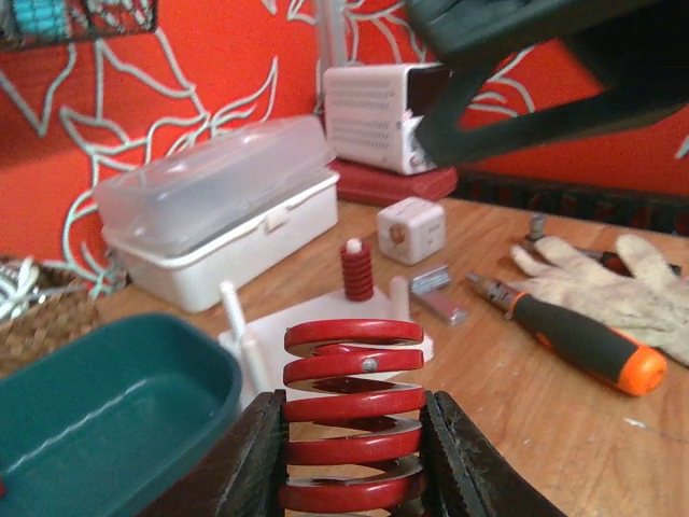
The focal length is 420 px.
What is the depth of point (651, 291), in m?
0.37
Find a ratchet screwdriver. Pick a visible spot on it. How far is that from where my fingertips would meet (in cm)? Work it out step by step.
Where the fingertips would meet: at (354, 411), depth ≈ 9.5 cm
Ratchet screwdriver: at (599, 349), depth ≈ 29.8 cm
Ahead = object depth - fingertip depth = 29.8 - 9.5 = 20.3 cm
Right of the fingertips ≈ 17.6 cm
Down from the fingertips ≈ 2.8 cm
Total distance = √(ahead² + right² + down²) = √(20.3² + 17.6² + 2.8²) = 27.0 cm
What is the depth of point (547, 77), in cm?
56.0
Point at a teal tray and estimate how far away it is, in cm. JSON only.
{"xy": [109, 419], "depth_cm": 33.0}
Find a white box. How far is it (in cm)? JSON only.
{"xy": [187, 280], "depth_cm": 42.0}
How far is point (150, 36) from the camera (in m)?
0.51
